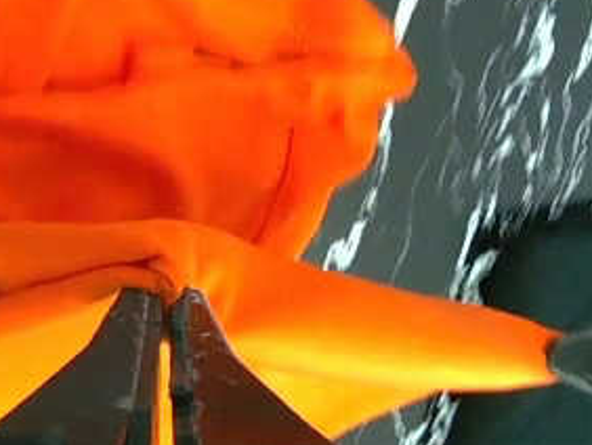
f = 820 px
Would you say the spot at pixel (x=278, y=45) is behind the spot at pixel (x=406, y=51), depth-wise, from the camera's view? Write 1 for yes and 0 for no.
0
For this image, determine the depth of the spot at pixel (x=7, y=64). [mm]
Estimated at 270 millimeters.
If you stretched a string from the spot at pixel (x=460, y=284) straight to the spot at pixel (x=278, y=45), how long would it be? [mm]
Roughly 241 millimeters in a straight line.
I need to know: is the spot at pixel (x=546, y=213) nearer the camera than the spot at pixel (x=490, y=120) is? Write 1 for yes and 0 for no.
0
What is the depth value of the spot at pixel (x=460, y=284)? [mm]
Roughly 533 millimeters from the viewpoint.
Where along the depth axis is the spot at pixel (x=257, y=36), counting from the camera? [mm]
Somewhere near 340 millimeters.
